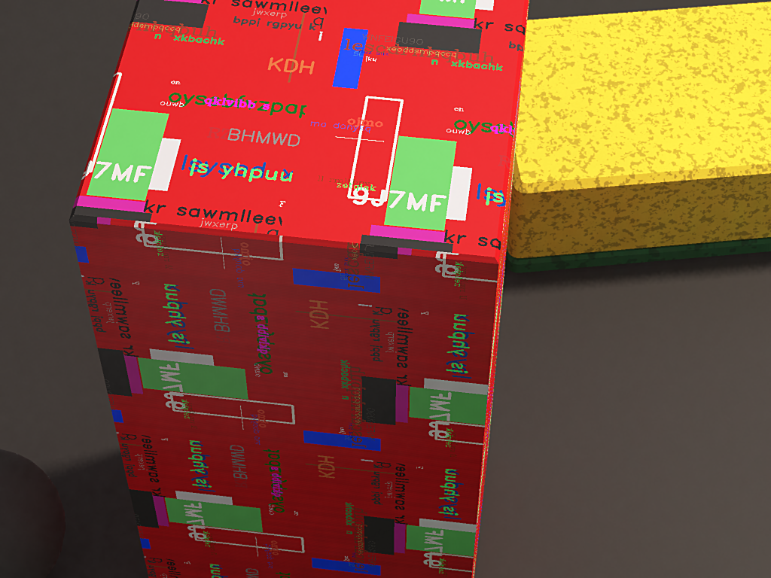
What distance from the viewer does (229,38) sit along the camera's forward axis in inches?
13.03

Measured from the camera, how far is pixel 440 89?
32.3 centimetres

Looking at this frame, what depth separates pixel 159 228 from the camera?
30.4 cm

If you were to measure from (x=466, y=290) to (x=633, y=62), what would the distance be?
0.746 feet

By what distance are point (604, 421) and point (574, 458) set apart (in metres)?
0.015

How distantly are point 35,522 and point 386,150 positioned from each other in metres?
0.166

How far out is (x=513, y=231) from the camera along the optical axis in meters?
0.502

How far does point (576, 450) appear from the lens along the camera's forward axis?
480 millimetres

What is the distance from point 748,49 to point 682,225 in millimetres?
58

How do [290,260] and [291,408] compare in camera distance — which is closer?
[290,260]

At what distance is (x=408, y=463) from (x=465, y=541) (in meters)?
0.032

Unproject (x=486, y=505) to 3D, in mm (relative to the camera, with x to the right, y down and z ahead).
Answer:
(27, 58, 469)

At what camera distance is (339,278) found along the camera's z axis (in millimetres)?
308

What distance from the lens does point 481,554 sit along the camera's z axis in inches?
18.13

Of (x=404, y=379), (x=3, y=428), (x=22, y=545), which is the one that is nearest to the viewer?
(x=404, y=379)

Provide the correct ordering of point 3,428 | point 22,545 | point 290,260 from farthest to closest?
point 3,428, point 22,545, point 290,260

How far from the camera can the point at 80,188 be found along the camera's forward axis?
0.309m

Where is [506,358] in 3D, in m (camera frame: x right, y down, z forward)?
(0.034, 0.020, 0.499)

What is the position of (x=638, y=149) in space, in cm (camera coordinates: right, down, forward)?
(7.1, -4.0, 49.5)

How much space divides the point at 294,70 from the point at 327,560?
0.121 metres

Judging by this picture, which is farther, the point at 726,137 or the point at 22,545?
the point at 726,137

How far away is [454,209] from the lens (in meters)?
0.305
